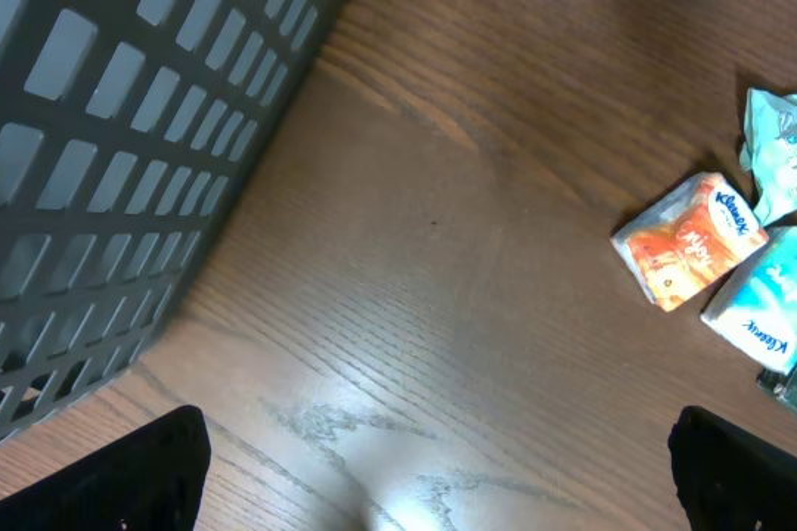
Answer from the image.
The teal Kleenex pack near (782, 295) is located 10.6 inches from the end effector's fingertips.
Relative to the gripper, the orange packet is on the right.
The axial distance from the jaws to the orange packet is 7.2 inches.
